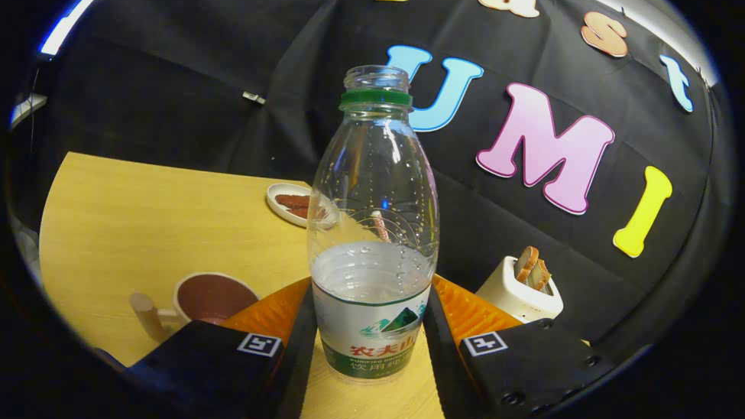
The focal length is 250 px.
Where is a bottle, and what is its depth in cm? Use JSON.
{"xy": [371, 228], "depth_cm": 9.5}
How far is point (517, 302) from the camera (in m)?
0.24
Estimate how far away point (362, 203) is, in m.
0.10
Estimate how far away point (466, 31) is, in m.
0.66
